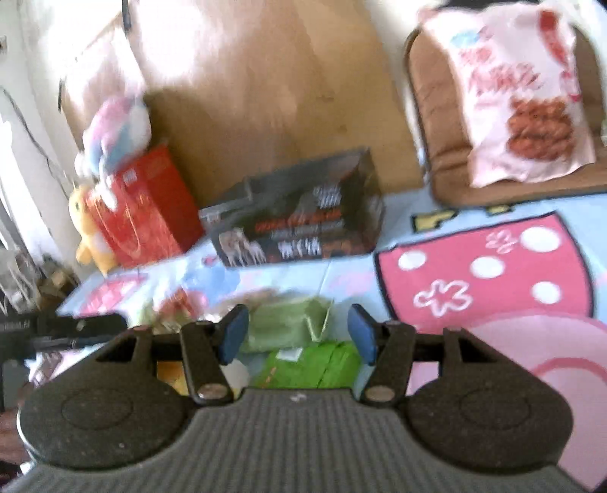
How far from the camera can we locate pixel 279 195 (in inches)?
10.55

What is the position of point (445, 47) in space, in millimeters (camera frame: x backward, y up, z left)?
(-239, 231, -177)

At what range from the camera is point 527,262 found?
0.172 meters

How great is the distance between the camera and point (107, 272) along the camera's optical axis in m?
0.571

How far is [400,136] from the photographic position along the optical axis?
395 mm

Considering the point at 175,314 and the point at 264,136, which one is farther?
the point at 264,136

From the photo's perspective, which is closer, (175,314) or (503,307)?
(503,307)

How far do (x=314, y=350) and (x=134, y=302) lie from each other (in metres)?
0.331

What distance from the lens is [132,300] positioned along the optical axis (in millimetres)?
389

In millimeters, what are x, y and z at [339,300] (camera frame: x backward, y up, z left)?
(-234, -49, -38)

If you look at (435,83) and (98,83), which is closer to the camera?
(435,83)

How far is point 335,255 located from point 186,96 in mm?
392

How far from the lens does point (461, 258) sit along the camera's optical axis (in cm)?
21.4

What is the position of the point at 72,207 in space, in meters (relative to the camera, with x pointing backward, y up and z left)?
(-0.507, 0.083, 0.522)

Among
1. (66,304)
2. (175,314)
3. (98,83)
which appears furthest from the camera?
(66,304)

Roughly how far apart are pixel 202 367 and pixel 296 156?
43.2 centimetres

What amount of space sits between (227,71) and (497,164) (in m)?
0.422

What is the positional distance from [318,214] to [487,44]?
0.290 m

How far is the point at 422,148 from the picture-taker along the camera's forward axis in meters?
0.389

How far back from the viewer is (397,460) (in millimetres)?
35

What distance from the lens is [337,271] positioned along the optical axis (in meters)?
0.270

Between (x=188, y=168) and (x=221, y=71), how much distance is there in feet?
0.675

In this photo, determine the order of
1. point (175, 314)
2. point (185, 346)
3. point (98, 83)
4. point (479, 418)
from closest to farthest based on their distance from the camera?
point (479, 418), point (185, 346), point (175, 314), point (98, 83)
